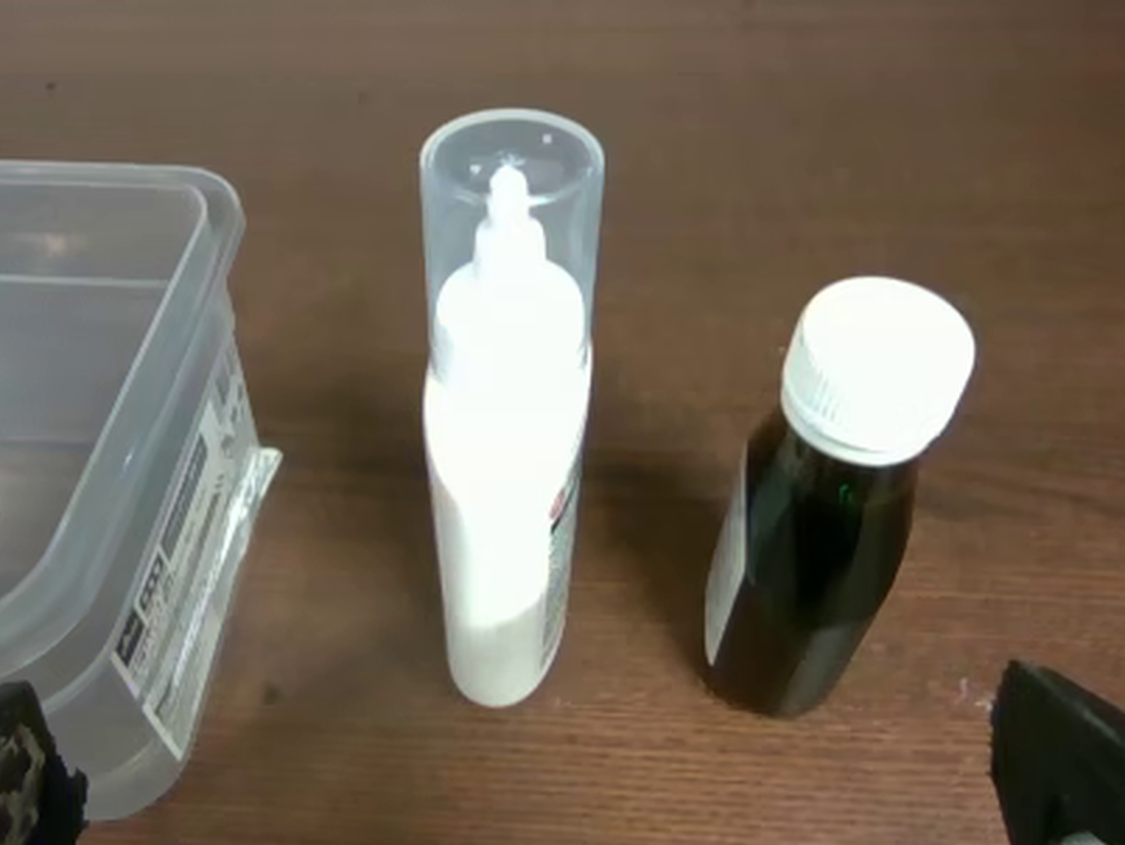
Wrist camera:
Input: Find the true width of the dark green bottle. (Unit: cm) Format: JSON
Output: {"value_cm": 3.4}
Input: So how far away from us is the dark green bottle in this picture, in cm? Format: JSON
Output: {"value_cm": 17.8}
